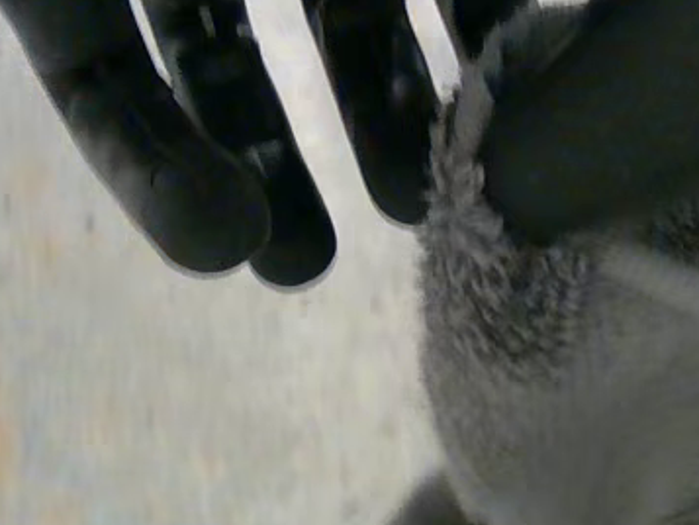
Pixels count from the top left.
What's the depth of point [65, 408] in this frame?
52.4 cm

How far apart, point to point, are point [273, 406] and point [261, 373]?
2.5 cm

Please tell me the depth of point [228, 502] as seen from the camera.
50.4 cm

